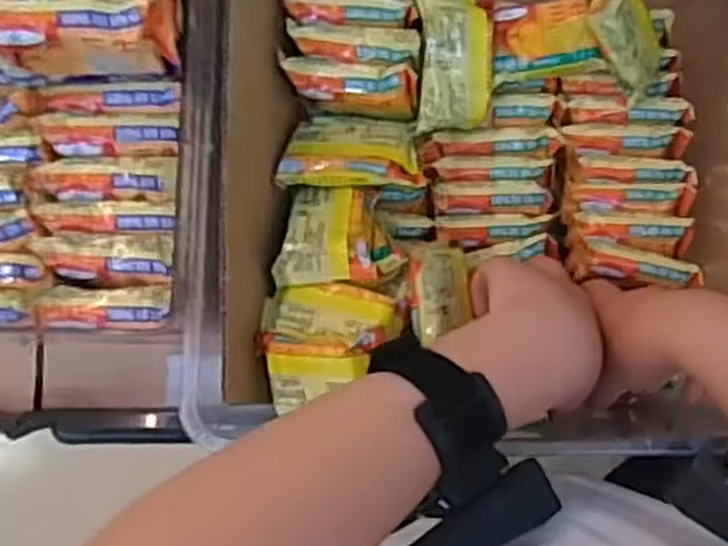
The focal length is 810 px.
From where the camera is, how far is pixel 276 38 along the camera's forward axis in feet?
1.641

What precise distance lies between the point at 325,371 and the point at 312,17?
209 millimetres

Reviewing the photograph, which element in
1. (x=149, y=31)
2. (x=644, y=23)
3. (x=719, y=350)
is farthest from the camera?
(x=644, y=23)

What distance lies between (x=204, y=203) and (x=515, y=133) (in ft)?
0.664

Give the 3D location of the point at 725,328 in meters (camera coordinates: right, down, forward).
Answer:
(0.168, 0.025, 0.352)

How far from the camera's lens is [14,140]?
45.0cm

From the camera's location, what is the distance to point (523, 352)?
1.180 ft

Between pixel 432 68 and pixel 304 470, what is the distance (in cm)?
27.0

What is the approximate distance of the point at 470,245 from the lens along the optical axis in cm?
51.6

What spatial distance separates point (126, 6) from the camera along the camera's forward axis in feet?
1.356

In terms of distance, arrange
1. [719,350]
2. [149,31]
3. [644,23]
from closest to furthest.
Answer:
[719,350] → [149,31] → [644,23]

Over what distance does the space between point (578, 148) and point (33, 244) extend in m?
0.299

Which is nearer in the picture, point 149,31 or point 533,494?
point 533,494

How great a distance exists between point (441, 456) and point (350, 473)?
38 mm

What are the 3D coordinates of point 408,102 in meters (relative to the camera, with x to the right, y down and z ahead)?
(0.030, -0.098, 0.495)

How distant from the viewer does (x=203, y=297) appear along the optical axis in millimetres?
429

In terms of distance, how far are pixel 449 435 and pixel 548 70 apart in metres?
0.270

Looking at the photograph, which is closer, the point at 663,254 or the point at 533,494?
the point at 533,494

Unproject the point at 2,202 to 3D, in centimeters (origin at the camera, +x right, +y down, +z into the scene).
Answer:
(-16.6, -3.1, 45.3)

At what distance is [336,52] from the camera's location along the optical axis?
0.495 meters

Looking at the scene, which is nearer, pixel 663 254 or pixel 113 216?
pixel 113 216

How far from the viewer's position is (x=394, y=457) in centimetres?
31.9

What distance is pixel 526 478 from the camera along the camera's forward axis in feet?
1.158
